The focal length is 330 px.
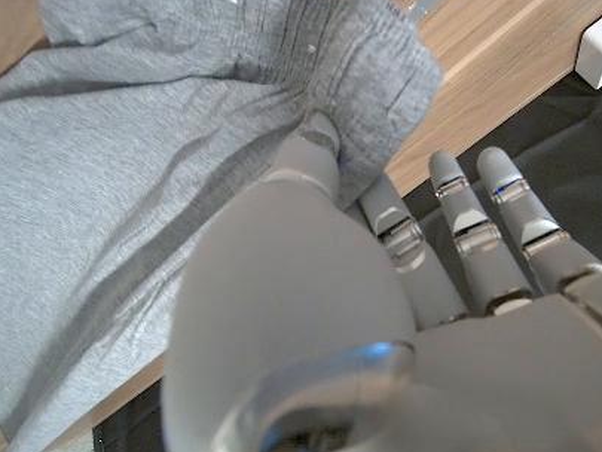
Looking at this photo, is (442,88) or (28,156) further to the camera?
(442,88)

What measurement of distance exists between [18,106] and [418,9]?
0.301 m

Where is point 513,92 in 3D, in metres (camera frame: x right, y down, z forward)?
(0.301, -0.173, 0.432)

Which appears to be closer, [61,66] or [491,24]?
[61,66]

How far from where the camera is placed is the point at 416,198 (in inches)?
20.69

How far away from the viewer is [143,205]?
25.3cm

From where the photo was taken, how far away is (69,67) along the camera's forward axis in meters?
0.230

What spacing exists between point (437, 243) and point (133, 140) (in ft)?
1.339

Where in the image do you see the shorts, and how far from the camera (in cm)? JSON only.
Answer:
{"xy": [101, 155], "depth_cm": 24.4}

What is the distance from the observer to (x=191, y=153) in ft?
0.794

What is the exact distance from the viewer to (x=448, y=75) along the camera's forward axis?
365 mm

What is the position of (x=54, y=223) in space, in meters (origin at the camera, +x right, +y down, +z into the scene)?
(-0.167, 0.000, 0.260)

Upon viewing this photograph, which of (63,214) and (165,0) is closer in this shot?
(165,0)

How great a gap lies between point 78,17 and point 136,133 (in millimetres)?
60

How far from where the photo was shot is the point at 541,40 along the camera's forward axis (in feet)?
1.222

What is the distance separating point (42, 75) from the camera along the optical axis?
0.231 m

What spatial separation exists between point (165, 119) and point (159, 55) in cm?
3.4

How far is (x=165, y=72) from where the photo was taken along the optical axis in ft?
0.755
